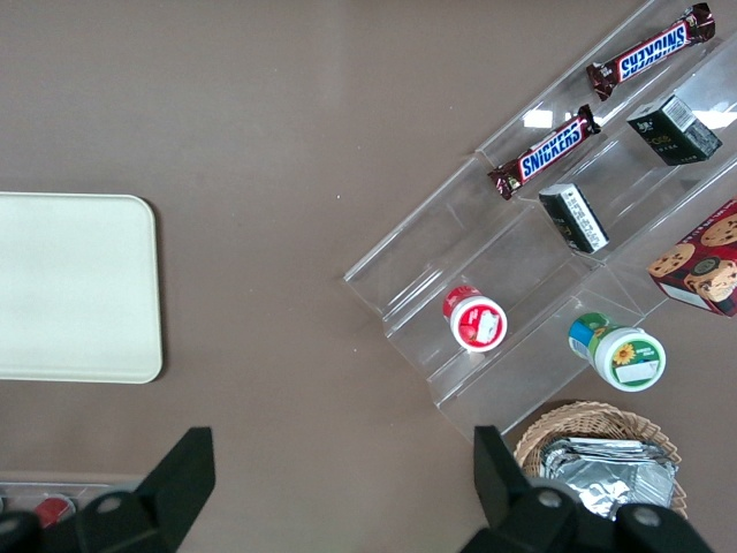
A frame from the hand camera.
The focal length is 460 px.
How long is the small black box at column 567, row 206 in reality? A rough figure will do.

77 mm

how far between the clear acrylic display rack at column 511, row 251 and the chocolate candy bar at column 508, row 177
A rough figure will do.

117 mm

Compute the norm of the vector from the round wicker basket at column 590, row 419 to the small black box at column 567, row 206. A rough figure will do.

335 mm

